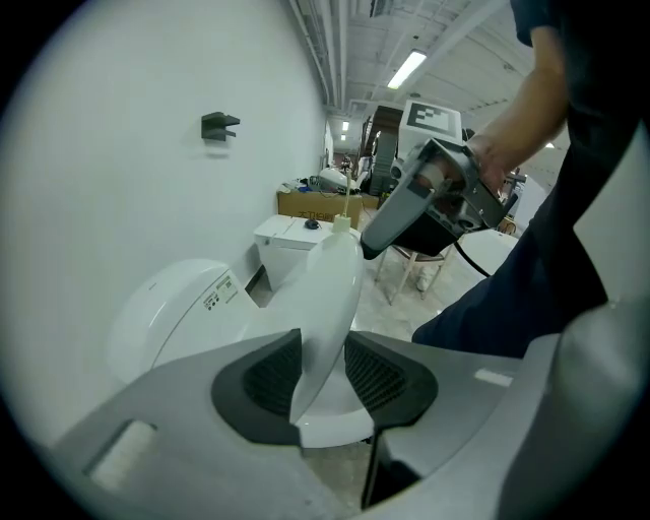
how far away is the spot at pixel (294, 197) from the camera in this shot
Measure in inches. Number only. 55.6
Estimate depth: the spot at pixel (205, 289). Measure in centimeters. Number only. 32.6
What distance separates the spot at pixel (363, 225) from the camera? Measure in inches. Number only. 102.7
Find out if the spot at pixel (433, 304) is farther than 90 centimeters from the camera yes
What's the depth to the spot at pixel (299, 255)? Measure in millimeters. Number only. 920
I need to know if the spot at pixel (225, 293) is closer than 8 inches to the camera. no
